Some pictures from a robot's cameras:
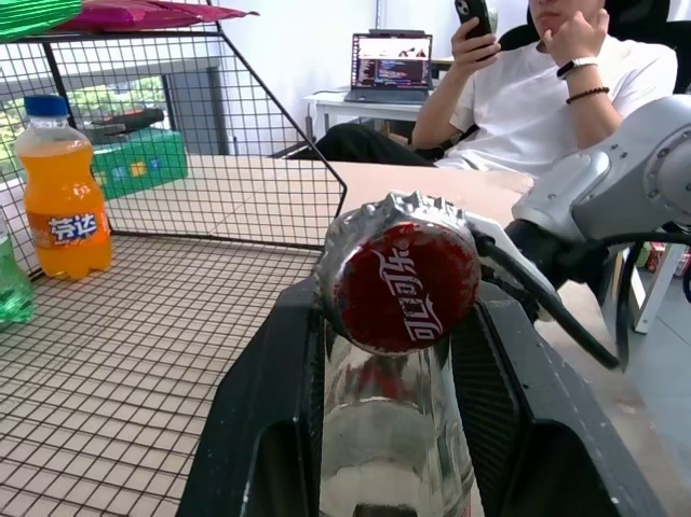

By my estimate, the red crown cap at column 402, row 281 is 71 millimeters from the camera.
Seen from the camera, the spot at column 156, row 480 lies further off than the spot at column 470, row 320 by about 142 millimeters.
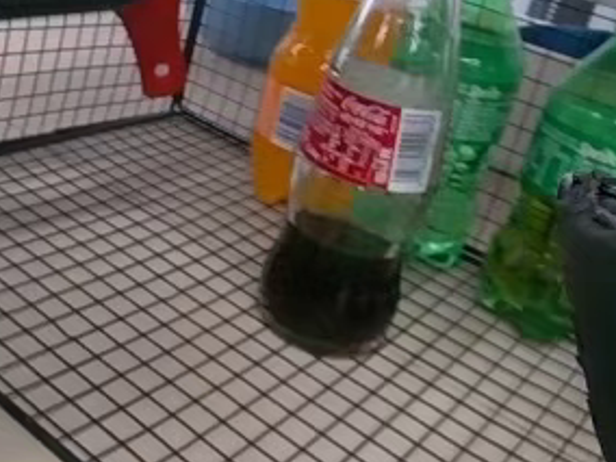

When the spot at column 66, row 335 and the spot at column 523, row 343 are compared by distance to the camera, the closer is the spot at column 66, row 335.
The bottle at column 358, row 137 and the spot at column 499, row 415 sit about 120 millimeters from each other.
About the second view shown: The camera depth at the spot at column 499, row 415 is 344 millimeters.
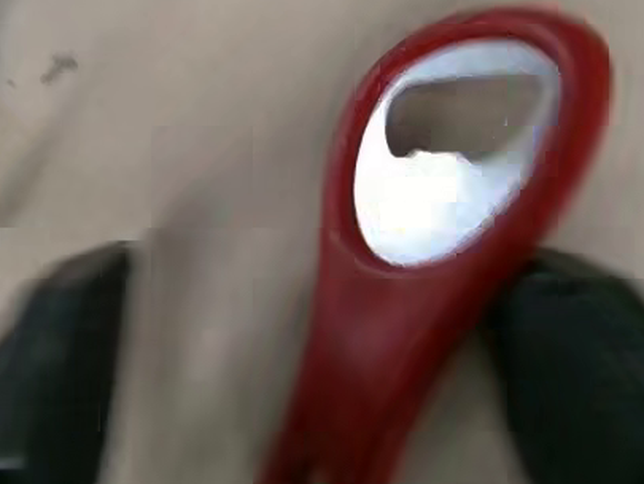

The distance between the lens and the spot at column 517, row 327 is 84 millimeters.
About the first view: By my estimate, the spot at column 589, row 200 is 252 millimeters from the camera.
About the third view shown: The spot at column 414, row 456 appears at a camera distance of 92 millimeters.
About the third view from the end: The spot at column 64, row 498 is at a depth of 210 millimeters.
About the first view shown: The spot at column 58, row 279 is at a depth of 386 millimeters.
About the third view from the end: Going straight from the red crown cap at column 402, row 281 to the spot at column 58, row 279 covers 416 millimeters.
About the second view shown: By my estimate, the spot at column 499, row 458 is 321 millimeters from the camera.
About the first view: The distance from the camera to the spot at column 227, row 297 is 363 millimeters.
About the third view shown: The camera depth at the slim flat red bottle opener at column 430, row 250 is 88 millimeters.
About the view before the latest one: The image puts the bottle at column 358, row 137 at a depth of 305 millimeters.
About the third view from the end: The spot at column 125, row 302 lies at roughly 357 millimeters from the camera.
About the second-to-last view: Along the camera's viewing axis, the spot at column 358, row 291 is 329 millimeters out.
